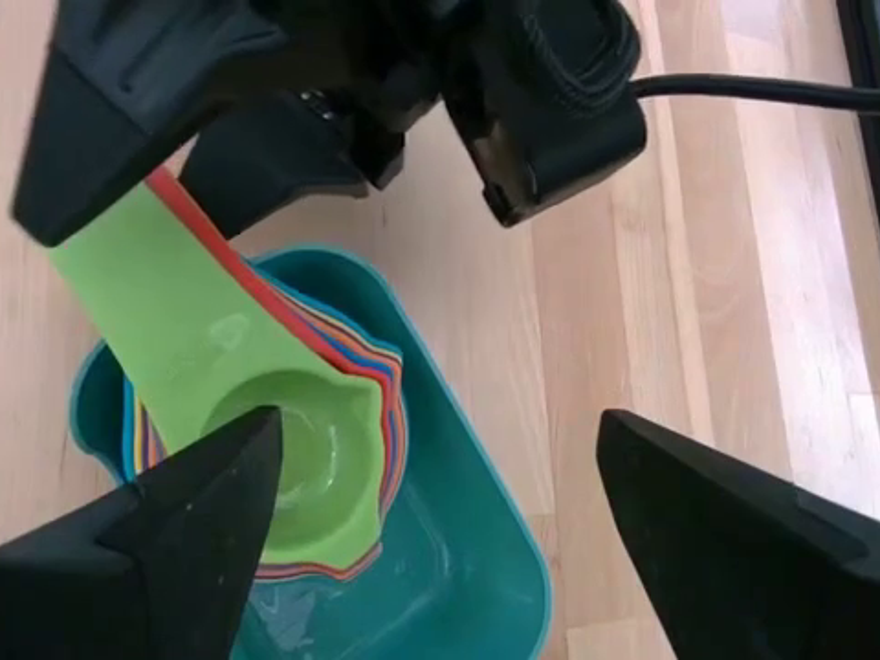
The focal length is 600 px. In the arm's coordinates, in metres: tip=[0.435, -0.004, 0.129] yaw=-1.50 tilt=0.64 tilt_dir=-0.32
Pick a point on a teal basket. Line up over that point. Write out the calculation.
Teal basket: pixel (450, 598)
Where the gripper would land: (366, 442)
Offset right in the picture ≈ 0.047 m
Offset up in the picture ≈ -0.055 m
Picture right, in the arm's axes = (cos(yaw), sin(yaw)) = (cos(-1.50), sin(-1.50)) = (0.071, -0.997)
Picture up, in the arm's axes = (-sin(yaw), cos(yaw)) = (0.997, 0.071)
Move = offset right * picture right + offset up * picture up = 0.047 * (0.071, -0.997) + (-0.055) * (0.997, 0.071) = (-0.051, -0.051) m
Goal = tip + move = (0.435, -0.004) + (-0.051, -0.051) = (0.384, -0.055) m
Length of the move = sqrt((-0.051)^2 + (-0.051)^2) = 0.072 m
Lined up to begin with (within 0.02 m)? 0.072 >= 0.02, so no
